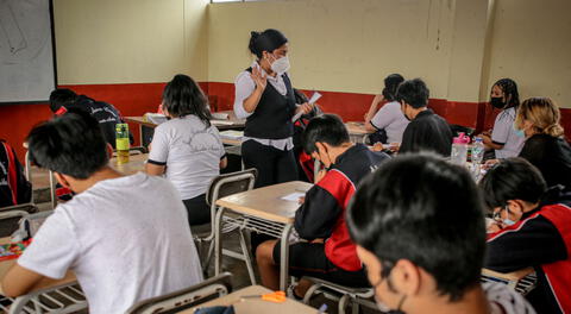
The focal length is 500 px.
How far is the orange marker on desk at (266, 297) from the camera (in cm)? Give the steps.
Edges: (241, 296), (285, 296)
Real size ≈ 14.4 cm
Size in pixels = 285 - 241 = 44 px
Distance from the camera = focal length * real size / size in pixels = 500 * 14.4 / 44 = 163.6 cm
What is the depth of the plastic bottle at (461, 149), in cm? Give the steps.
Edges: (462, 132), (457, 164)
Real size ≈ 23.5 cm
Size in pixels = sqrt((462 - 457)^2 + (164 - 132)^2) = 32 px
Distance from the camera = focal length * real size / size in pixels = 500 * 23.5 / 32 = 367.2 cm
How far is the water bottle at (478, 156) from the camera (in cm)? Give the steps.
Edges: (478, 137), (476, 181)
Real size ≈ 32.4 cm
Size in pixels = sqrt((478 - 476)^2 + (181 - 137)^2) = 44 px
Distance from the camera = focal length * real size / size in pixels = 500 * 32.4 / 44 = 368.2 cm
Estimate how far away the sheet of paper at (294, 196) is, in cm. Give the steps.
Edges: (282, 196), (304, 196)
Real size ≈ 13.0 cm
Size in pixels = 304 - 282 = 22 px
Distance from the camera = focal length * real size / size in pixels = 500 * 13.0 / 22 = 295.5 cm
